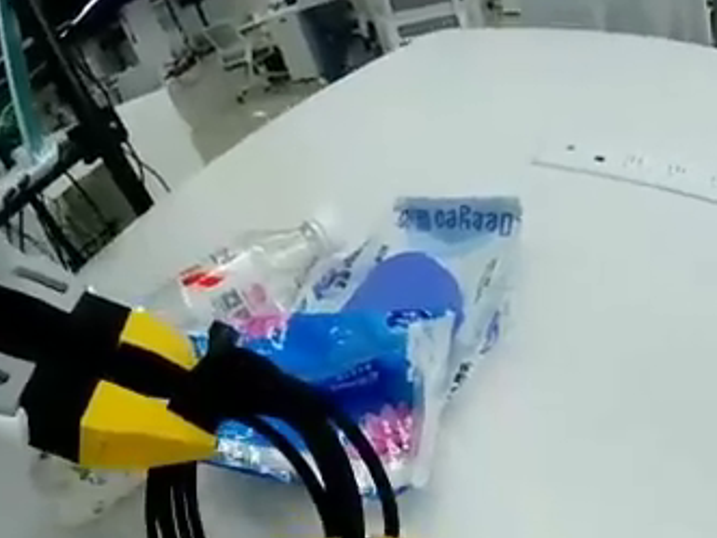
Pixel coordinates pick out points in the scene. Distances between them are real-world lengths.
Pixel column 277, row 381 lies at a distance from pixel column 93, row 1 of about six thousand nineteen millimetres.
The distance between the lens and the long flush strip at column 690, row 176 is three hundred twelve millimetres.
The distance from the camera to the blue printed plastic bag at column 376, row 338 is two hundred twenty millimetres.
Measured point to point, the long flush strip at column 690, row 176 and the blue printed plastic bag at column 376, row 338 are three hundred fifteen millimetres apart.
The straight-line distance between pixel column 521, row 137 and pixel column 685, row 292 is two hundred fifty-one millimetres.
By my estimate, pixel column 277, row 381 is one hundred forty-six millimetres from the camera.
